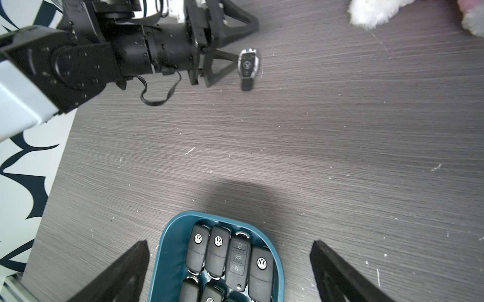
Gripper needs to go left or right to reach the car key at (261, 276)? Tell me briefly. -> Looks like right.
Does pointing the jaws straight at the car key at (261, 276) require an upward or a downward shift in the gripper camera image? Answer in a sentence. -> Move the hand down.
Along the approach axis, how far is the car key at (261, 276) ahead of the jaws, in metres? Tell me briefly. -> Approx. 0.067 m.
